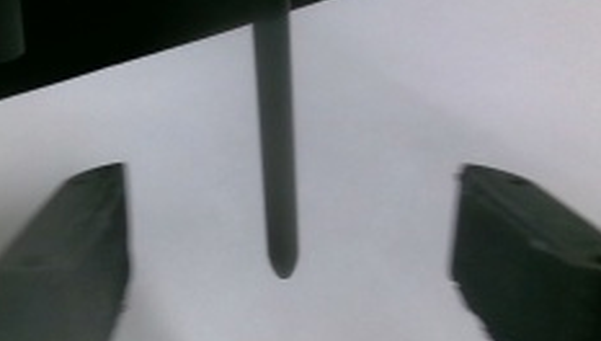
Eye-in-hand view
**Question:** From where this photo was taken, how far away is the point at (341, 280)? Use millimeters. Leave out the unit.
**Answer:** 250

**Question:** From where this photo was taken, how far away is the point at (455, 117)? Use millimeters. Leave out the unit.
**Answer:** 340

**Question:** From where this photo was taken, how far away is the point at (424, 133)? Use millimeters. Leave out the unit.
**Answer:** 331

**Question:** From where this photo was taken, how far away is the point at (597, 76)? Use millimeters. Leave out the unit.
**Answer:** 358

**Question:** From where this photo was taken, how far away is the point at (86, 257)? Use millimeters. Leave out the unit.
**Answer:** 71

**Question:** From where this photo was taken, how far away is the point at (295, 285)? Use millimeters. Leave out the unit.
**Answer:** 250

